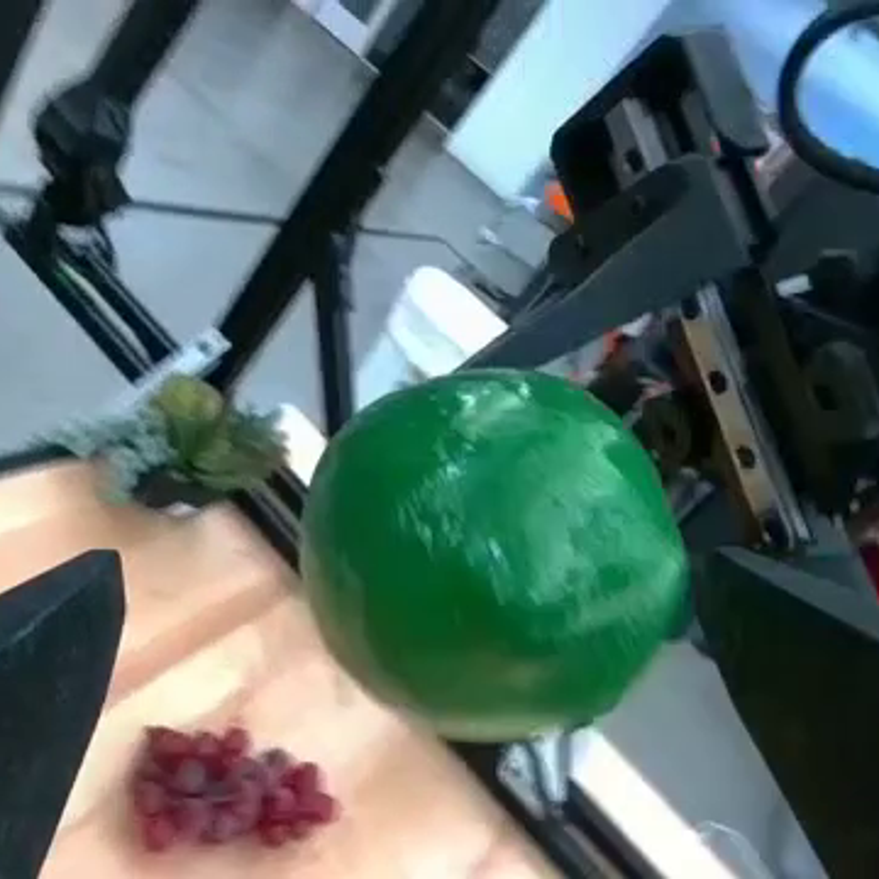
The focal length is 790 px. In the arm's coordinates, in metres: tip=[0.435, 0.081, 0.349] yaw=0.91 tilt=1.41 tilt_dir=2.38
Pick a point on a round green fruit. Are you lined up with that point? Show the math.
Round green fruit: at (494, 560)
Where the gripper would land, going straight down: below the image
Offset right in the image ≈ 0.014 m
Offset up in the image ≈ 0.008 m
Image right, in the arm's axes = (cos(yaw), sin(yaw)) = (cos(0.91), sin(0.91)) = (0.614, 0.790)
Image up, in the arm's axes = (-sin(yaw), cos(yaw)) = (-0.790, 0.614)
Move = offset right × image right + offset up × image up = 0.014 × (0.614, 0.790) + 0.008 × (-0.790, 0.614) = (0.002, 0.016) m
Goal = tip + move = (0.435, 0.081) + (0.002, 0.016) = (0.437, 0.097) m
Length of the move = √(0.002² + 0.016²) = 0.016 m
Lined up (within 0.02 m)? 0.016 < 0.02, so yes
